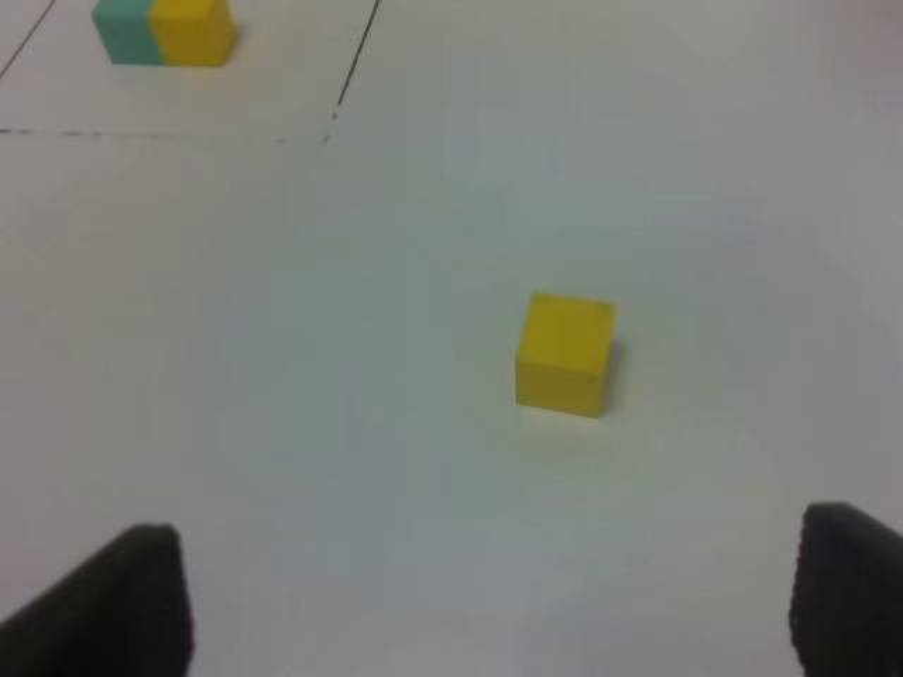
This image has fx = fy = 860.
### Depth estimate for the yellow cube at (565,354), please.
15.3 in

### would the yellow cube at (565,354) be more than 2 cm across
Yes

